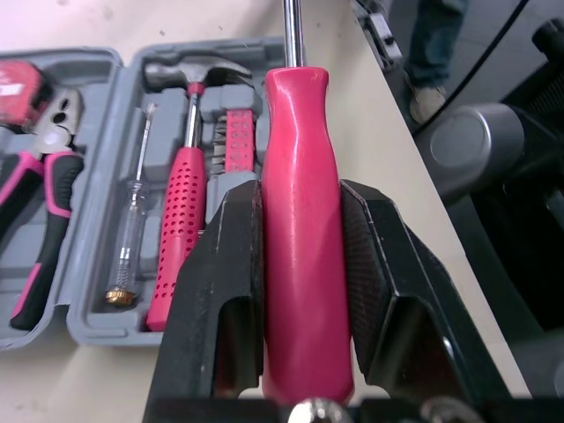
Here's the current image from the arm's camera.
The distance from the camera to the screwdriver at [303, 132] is 3.5 in.
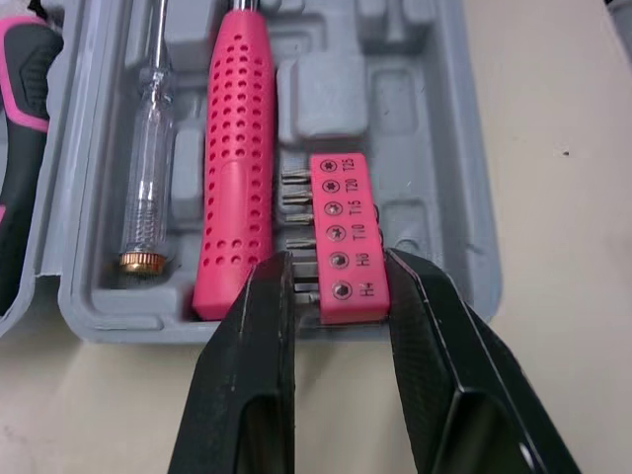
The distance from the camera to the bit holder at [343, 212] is 4.0 in.
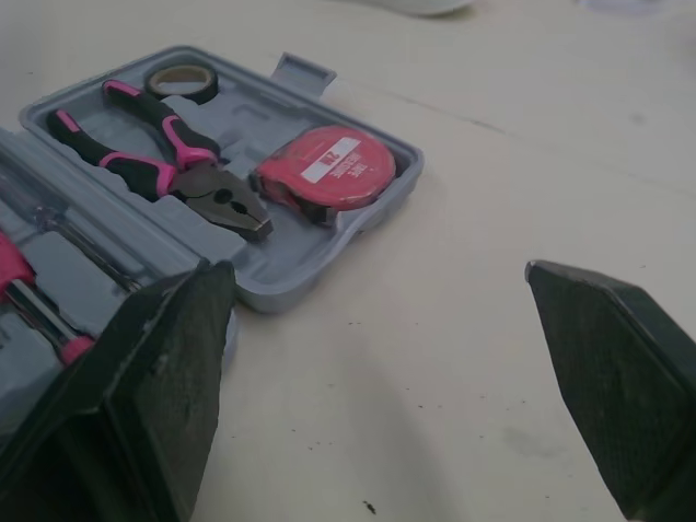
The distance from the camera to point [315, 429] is 6.0 in.
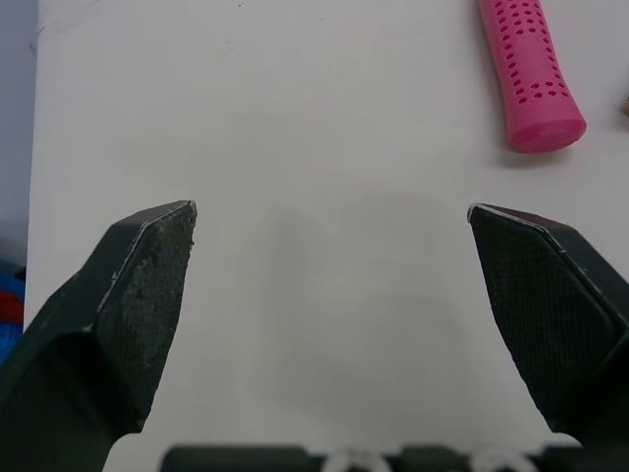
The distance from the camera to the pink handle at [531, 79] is 5.8 in.
